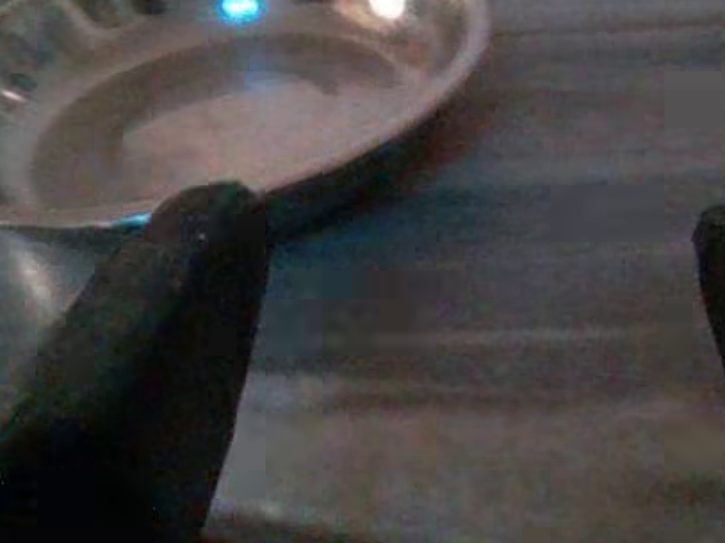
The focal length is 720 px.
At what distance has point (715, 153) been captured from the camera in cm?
17.0

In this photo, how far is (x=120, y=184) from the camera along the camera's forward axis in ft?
0.63

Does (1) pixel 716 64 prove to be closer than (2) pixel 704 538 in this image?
No

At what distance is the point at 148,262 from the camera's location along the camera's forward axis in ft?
0.24

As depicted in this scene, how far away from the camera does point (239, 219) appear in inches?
3.52

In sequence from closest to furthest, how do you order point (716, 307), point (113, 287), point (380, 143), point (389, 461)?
point (113, 287) < point (716, 307) < point (389, 461) < point (380, 143)

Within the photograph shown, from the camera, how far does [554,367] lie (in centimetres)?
13.3

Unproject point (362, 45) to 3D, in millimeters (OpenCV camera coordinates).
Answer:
(0, -69, 216)

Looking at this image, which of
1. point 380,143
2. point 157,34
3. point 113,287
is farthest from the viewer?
point 157,34

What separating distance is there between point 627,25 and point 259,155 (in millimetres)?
129

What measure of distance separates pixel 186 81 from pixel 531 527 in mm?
173

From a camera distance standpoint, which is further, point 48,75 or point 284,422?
point 48,75

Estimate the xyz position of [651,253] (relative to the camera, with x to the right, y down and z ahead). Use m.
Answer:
(0.061, -0.004, 0.149)

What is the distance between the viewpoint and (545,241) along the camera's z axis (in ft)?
0.52

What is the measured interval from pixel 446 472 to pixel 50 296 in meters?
0.10

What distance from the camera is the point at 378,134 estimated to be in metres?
0.15

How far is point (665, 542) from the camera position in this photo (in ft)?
0.35

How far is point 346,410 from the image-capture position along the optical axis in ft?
0.44

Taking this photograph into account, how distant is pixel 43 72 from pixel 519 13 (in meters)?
0.16

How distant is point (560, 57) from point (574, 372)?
12.2cm

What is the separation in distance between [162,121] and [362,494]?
135mm

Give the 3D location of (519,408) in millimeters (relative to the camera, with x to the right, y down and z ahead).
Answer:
(28, 24, 129)

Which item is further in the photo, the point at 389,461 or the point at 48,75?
the point at 48,75
